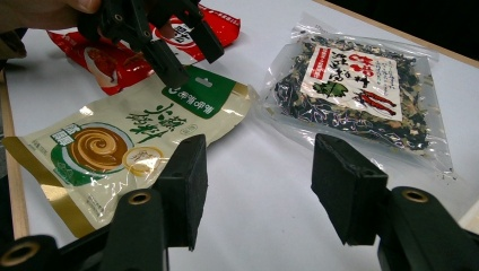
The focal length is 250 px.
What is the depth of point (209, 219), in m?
0.17
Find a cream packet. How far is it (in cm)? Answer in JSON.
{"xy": [124, 140], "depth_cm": 21.7}
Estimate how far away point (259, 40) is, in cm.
36.2
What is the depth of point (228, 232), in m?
0.17
